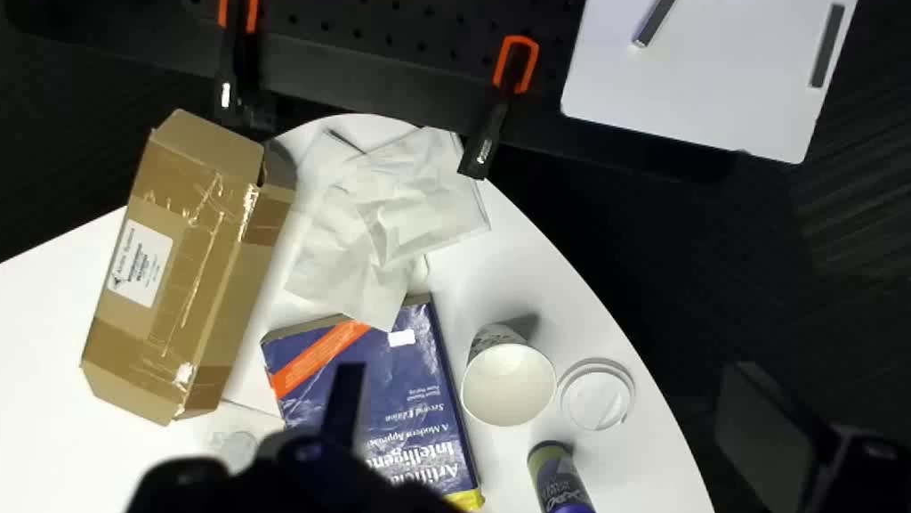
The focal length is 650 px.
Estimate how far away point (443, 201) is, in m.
0.661
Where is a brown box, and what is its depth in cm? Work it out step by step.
Position in the image: (210, 200)
Opposite edges: (116, 247), (256, 297)
Size in pixels = sqrt((256 - 116)**2 + (297 - 247)**2) = 149 px
Physical size ~ 14.2 cm
Distance from the camera = focal length * physical size / size in pixels = 650 * 14.2 / 149 = 61.9 cm
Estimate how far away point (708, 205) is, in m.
1.370
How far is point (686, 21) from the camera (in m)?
0.554
